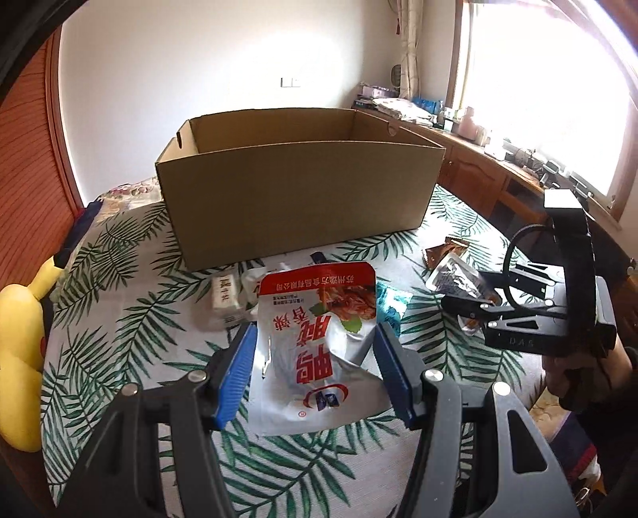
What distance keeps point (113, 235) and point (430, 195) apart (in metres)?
0.45

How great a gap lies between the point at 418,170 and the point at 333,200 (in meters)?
0.11

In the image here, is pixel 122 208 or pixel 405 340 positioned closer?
pixel 405 340

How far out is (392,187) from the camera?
250 millimetres

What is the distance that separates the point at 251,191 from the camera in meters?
0.20

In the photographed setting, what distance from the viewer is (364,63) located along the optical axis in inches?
62.96

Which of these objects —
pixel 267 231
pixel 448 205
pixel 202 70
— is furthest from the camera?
pixel 202 70

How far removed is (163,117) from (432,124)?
1947 mm

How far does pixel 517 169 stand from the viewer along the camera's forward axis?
0.93 m

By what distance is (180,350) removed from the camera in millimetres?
167

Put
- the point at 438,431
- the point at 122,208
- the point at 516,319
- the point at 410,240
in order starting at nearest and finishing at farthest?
the point at 438,431 < the point at 516,319 < the point at 410,240 < the point at 122,208

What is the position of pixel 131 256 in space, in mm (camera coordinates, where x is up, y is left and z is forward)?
(10, 227, 238)

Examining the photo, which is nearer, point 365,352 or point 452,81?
point 365,352

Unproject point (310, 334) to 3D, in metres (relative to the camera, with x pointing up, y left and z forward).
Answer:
(-0.032, 0.003, 0.111)

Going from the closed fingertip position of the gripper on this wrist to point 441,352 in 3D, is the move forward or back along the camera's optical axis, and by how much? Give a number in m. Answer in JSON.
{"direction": "forward", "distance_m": 0.053}

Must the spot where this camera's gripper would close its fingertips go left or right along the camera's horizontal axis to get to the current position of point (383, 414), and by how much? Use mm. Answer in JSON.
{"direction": "right", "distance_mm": 47}

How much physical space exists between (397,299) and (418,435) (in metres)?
0.12

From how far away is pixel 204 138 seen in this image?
1.072 feet

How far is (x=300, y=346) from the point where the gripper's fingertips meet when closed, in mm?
24

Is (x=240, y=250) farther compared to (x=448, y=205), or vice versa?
(x=448, y=205)

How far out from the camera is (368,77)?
1710mm

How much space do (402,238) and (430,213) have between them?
10.6 cm

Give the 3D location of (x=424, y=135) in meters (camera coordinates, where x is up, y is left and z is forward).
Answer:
(0.825, -0.690, 1.305)

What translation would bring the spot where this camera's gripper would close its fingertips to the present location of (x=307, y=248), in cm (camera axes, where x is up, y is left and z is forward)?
(5.2, 1.0, 13.8)

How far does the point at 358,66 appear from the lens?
1611mm

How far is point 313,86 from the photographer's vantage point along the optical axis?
163.7 cm

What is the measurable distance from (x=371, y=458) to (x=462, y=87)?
2.14 m
